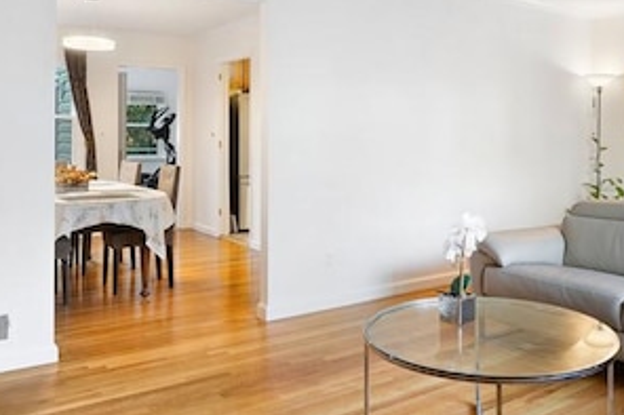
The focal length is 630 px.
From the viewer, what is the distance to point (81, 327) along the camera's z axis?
4248mm

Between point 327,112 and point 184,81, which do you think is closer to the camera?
point 327,112

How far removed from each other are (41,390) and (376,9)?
3.21 meters

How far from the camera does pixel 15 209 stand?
3.45m

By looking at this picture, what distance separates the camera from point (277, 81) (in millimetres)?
4212

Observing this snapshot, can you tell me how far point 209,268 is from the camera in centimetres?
598

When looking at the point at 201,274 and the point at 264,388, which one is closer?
the point at 264,388

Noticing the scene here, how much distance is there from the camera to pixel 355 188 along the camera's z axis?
4.65 metres

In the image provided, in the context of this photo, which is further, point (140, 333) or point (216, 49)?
point (216, 49)

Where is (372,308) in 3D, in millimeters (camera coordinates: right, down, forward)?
(444, 701, 4588)

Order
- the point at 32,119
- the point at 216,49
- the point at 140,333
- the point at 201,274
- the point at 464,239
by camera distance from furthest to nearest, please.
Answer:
the point at 216,49 > the point at 201,274 > the point at 140,333 > the point at 32,119 > the point at 464,239

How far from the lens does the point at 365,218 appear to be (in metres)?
4.73

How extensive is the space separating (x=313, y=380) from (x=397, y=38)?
266cm

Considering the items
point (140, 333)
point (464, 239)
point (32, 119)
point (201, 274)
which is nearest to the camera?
point (464, 239)

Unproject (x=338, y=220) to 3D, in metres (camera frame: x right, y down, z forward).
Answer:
(0.20, 0.08, 4.60)

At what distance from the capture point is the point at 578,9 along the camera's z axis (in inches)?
222

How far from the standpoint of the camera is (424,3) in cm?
483

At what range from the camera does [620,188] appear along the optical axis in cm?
579

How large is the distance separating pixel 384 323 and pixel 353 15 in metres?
2.60

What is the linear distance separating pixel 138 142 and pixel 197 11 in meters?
4.51

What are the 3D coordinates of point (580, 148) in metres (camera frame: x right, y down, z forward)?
(2.66, -0.58, 5.98)

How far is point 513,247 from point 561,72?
114 inches

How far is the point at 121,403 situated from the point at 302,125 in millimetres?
2081
